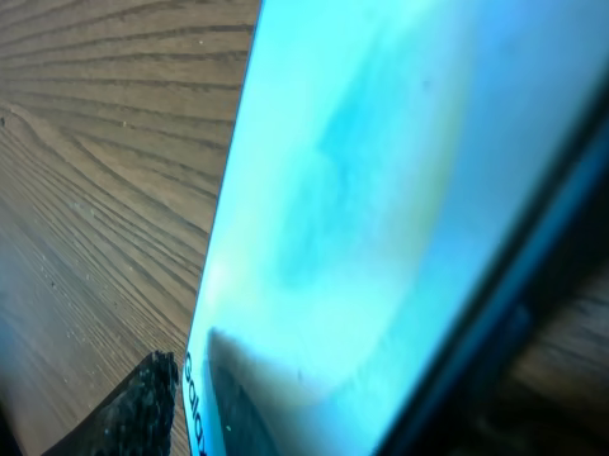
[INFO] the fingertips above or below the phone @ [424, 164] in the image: below
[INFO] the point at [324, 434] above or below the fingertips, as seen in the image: below
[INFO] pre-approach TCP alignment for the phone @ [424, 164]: right by 2.9 cm / up by 5.2 cm
